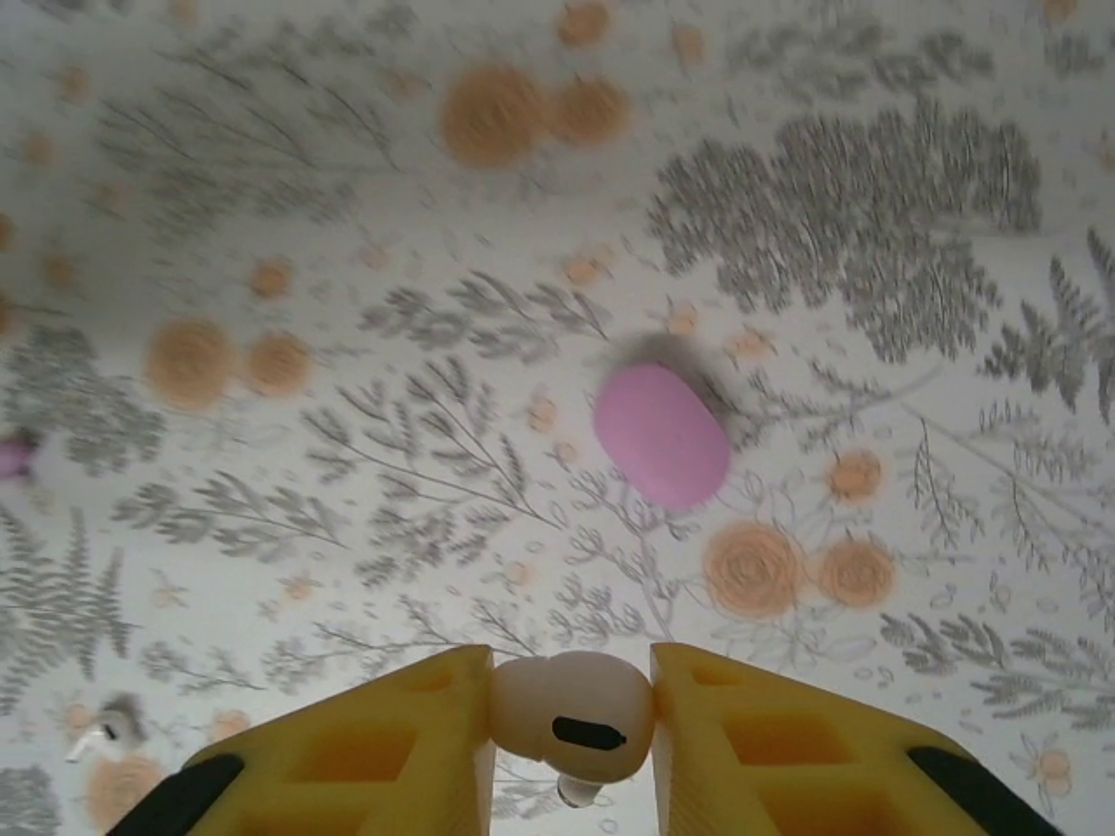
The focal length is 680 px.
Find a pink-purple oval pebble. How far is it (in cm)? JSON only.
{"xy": [662, 436], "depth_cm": 25.6}
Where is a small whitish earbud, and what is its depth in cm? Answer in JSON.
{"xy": [89, 741], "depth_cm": 30.1}
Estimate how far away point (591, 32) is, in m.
0.288
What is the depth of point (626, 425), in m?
0.258
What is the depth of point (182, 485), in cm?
30.1
